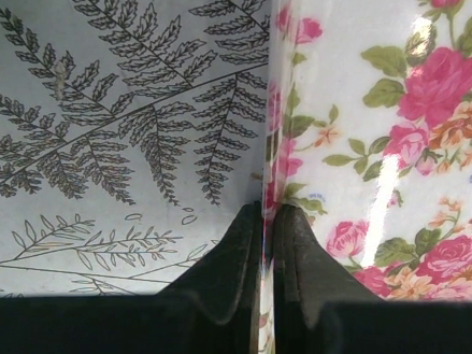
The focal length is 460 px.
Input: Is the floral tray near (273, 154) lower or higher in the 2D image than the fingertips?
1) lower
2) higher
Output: 2
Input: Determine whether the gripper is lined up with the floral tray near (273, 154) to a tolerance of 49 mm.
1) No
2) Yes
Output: 2
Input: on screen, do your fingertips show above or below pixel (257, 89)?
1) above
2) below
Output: 2
